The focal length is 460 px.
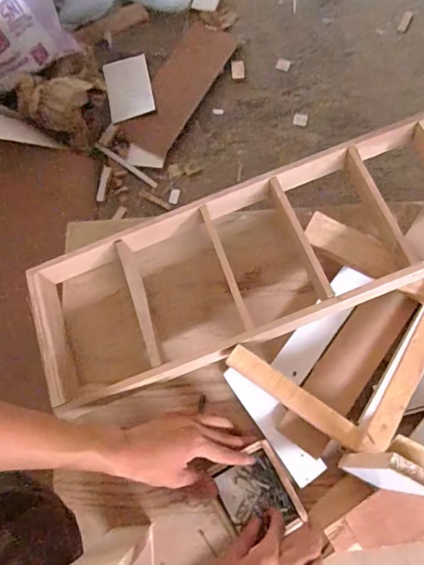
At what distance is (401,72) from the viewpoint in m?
1.739

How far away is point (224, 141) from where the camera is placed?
5.375 feet

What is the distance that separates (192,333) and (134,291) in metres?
0.101

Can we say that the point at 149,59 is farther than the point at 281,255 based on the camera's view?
Yes

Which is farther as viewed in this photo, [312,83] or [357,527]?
[312,83]

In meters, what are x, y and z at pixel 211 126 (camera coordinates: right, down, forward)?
(0.001, -0.557, 1.646)

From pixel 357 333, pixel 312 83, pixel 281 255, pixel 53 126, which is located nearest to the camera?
pixel 357 333

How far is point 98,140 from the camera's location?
5.147ft

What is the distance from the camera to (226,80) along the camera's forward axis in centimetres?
171.4

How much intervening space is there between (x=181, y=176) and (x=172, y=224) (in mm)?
1006

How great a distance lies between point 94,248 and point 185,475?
1.073 feet

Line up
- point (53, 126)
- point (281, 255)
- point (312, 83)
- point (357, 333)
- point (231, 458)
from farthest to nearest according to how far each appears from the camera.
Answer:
point (312, 83)
point (53, 126)
point (281, 255)
point (357, 333)
point (231, 458)

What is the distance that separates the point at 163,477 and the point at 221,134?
1350 millimetres

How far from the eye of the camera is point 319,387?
1.946ft

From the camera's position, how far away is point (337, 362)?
0.605m

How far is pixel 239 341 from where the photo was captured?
1.863 feet

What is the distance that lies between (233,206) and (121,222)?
0.182 meters

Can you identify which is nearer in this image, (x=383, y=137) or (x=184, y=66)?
(x=383, y=137)

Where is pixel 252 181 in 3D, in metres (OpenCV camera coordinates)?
(0.058, -0.141, 0.642)

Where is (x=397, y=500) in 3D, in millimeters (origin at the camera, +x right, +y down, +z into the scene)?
(207, 245, 489)

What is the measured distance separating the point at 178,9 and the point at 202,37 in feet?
0.701

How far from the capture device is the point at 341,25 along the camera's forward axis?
176.0 cm

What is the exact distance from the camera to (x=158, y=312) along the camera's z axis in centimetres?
67.1
